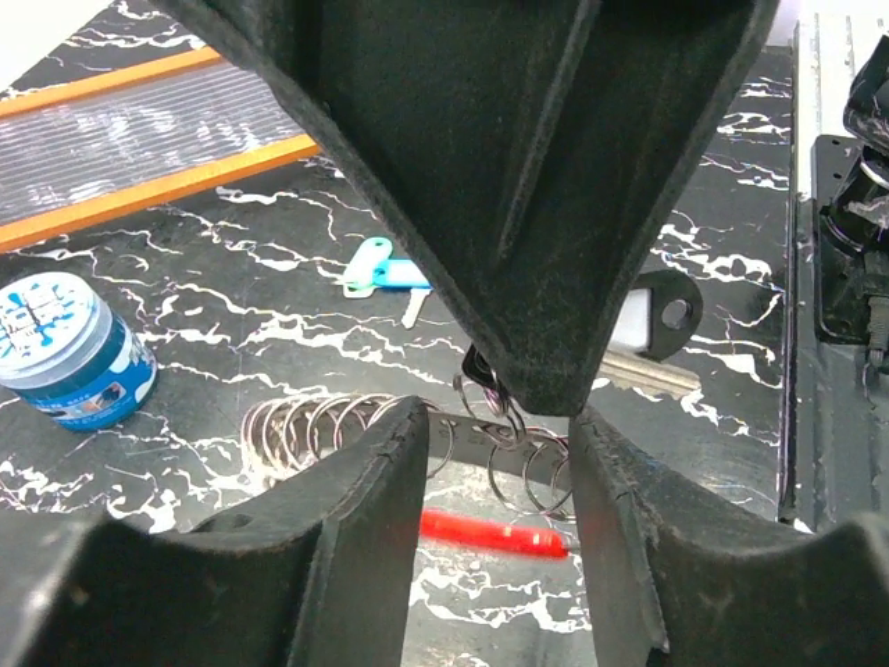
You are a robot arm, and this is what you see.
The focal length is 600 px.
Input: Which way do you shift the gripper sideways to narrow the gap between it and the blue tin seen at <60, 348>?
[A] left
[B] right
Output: [A]
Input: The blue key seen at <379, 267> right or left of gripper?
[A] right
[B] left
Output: [B]
